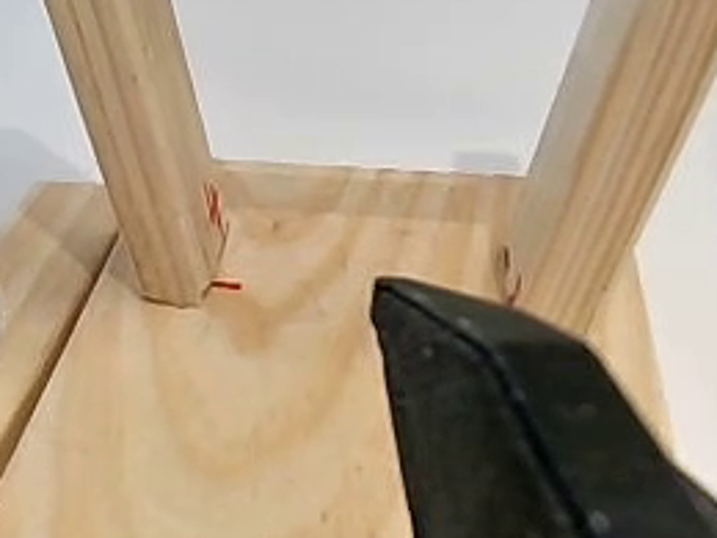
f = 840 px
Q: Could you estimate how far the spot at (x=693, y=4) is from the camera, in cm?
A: 16.6 centimeters
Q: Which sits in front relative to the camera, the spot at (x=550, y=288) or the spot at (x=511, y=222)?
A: The spot at (x=550, y=288)
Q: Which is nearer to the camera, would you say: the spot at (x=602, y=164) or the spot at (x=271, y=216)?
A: The spot at (x=602, y=164)
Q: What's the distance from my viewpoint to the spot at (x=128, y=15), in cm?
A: 18.2 centimeters
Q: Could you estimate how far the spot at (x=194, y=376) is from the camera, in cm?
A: 20.0 centimeters
